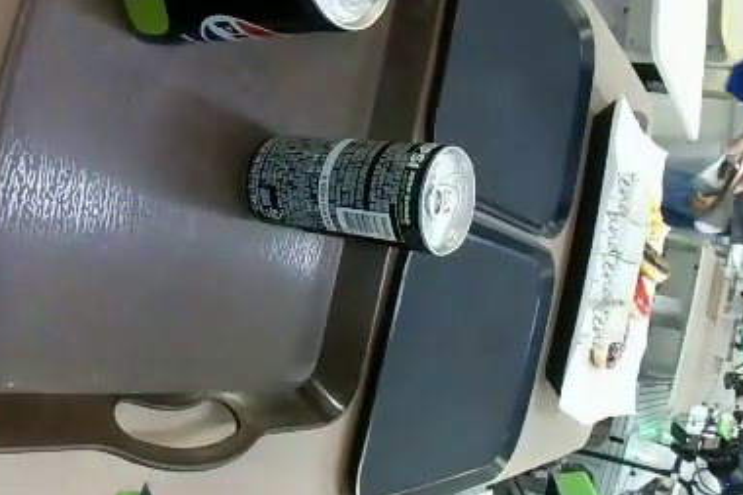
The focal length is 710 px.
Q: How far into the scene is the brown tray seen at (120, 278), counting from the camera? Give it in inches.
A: About 13.1 in.
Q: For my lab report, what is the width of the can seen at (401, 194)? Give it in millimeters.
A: About 44 mm.
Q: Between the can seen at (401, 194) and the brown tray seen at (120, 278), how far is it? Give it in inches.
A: About 5.5 in.
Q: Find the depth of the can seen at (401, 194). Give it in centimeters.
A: About 31.1 cm.
